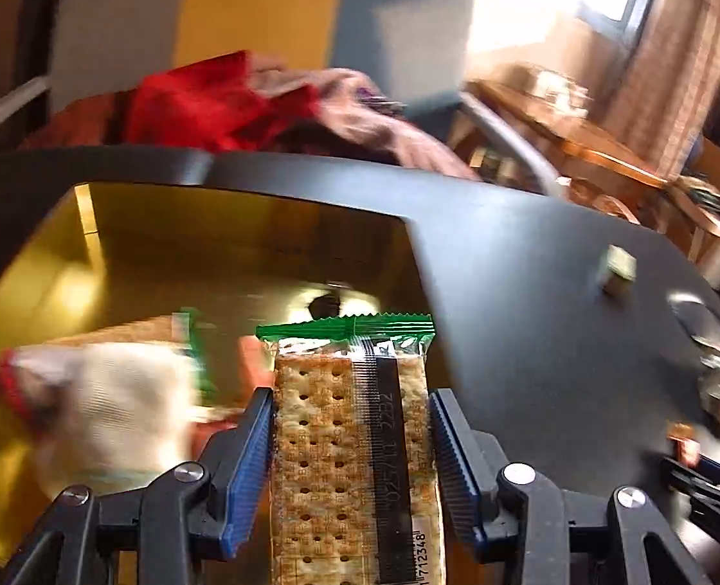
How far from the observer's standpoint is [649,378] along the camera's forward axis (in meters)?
0.320

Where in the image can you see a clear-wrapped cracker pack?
(354, 480)

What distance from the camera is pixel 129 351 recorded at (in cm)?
15.0

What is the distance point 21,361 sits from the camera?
12.6cm

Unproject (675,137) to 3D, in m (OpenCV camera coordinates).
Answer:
(1.282, -0.624, 1.126)

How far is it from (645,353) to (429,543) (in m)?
0.395

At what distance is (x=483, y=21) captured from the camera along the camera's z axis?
1.084 meters

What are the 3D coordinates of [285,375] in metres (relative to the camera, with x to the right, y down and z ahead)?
(-0.022, 0.025, 0.115)

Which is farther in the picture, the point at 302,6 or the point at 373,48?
the point at 373,48

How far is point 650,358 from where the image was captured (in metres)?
0.345

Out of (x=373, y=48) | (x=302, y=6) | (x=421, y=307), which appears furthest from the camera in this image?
(x=373, y=48)

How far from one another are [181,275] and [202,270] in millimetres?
17

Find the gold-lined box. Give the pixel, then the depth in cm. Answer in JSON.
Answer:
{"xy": [232, 254], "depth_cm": 30.4}

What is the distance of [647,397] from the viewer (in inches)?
11.81

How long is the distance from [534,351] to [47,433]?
34.2 cm

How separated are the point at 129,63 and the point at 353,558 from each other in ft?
3.499

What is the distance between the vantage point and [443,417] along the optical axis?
0.103m

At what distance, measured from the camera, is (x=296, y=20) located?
771 mm

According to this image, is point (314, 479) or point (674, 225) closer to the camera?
point (314, 479)
